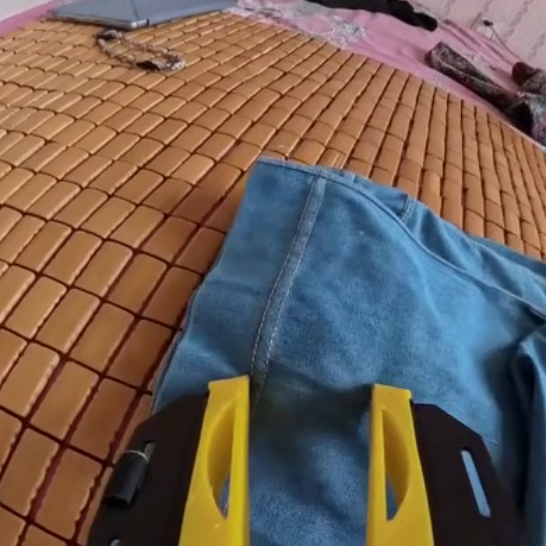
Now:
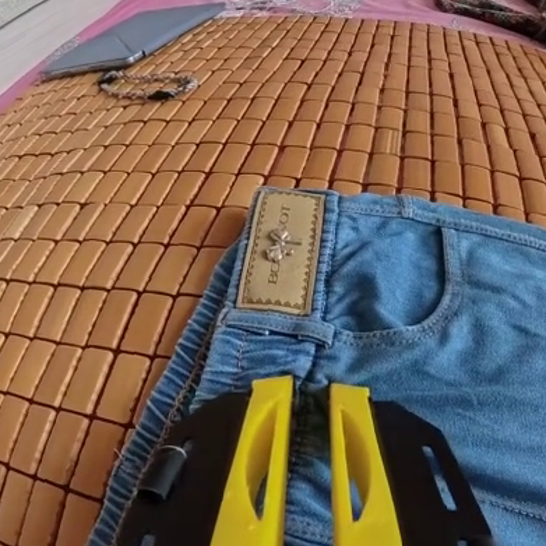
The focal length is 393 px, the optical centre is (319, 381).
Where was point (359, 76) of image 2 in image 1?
[329, 100]
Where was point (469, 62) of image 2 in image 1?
[434, 115]
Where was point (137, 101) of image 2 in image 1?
[126, 64]
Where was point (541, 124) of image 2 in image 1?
[476, 183]
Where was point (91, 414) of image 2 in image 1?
[1, 323]
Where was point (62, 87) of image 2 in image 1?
[63, 30]
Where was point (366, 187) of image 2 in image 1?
hidden
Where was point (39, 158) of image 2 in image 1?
[21, 89]
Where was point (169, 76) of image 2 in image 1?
[162, 50]
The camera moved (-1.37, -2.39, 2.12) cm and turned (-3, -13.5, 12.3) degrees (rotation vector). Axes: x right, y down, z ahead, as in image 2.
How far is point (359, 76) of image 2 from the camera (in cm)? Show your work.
In image 1: (329, 100)
Lens distortion: too large to triangulate
Depth by eye ≈ 31.4 cm
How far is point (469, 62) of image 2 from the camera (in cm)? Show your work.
In image 1: (434, 115)
Lens distortion: too large to triangulate
Depth by eye ≈ 34.2 cm
